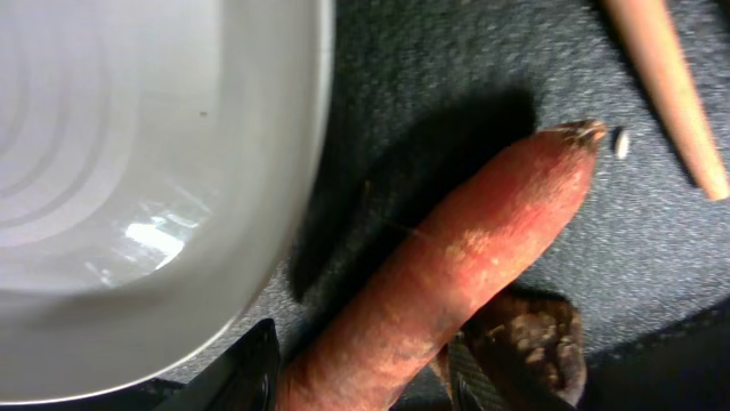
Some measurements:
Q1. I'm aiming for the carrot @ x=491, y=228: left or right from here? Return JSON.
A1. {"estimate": "right"}

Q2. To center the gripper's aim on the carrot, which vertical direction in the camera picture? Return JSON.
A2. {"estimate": "up"}

